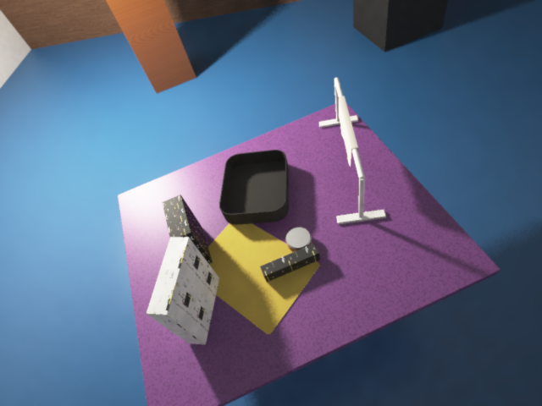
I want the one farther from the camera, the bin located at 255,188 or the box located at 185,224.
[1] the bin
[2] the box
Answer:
[1] the bin
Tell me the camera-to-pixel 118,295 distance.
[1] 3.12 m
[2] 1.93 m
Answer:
[2] 1.93 m
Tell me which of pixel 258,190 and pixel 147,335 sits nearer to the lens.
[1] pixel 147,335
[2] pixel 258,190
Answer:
[1] pixel 147,335
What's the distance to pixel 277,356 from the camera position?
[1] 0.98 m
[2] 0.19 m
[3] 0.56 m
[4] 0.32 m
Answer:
[1] 0.98 m
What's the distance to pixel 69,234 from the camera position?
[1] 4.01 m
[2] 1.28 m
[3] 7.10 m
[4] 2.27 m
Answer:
[4] 2.27 m
